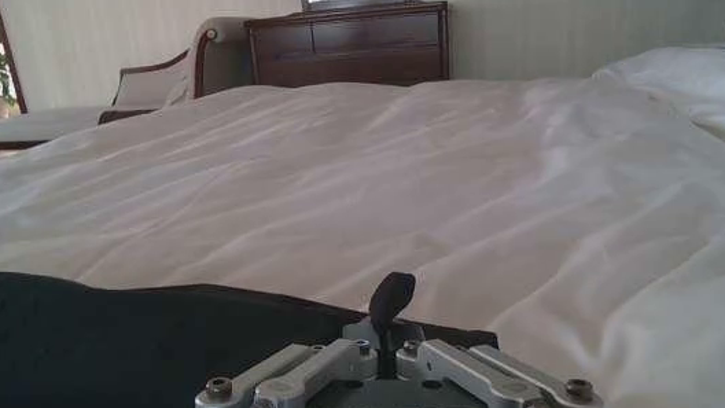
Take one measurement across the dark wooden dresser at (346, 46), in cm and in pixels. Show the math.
Actual size ≈ 113.3 cm
Edges: (251, 51), (447, 42)
Apparent size = √((447 − 251)² + (51 − 42)²) = 196 px
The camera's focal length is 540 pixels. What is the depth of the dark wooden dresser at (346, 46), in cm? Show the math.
Distance = focal length × actual size ÷ apparent size = 540 × 113.3 ÷ 196 = 312.2 cm
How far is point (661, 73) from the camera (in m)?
1.089
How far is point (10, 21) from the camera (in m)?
3.960
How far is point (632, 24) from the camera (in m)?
3.124
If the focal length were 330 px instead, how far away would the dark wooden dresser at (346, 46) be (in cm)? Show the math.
Distance = focal length × actual size ÷ apparent size = 330 × 113.3 ÷ 196 = 190.8 cm
